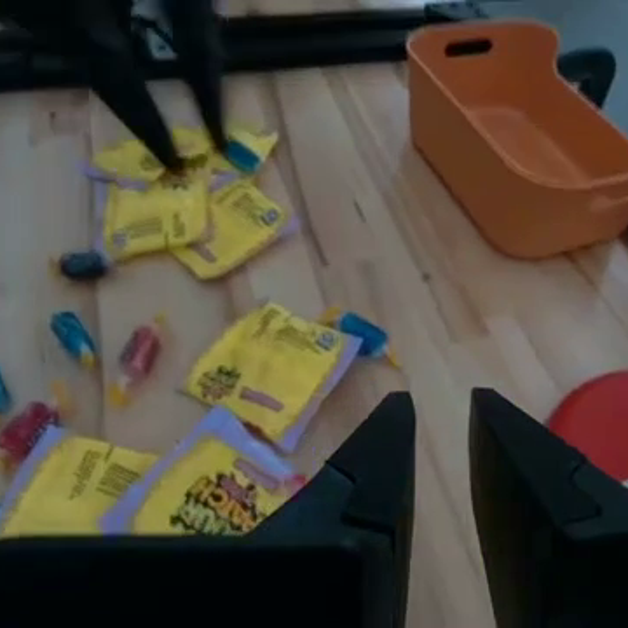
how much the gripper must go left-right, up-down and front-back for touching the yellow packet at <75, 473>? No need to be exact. Left: 154 millimeters, then down: 110 millimeters, then forward: 131 millimeters
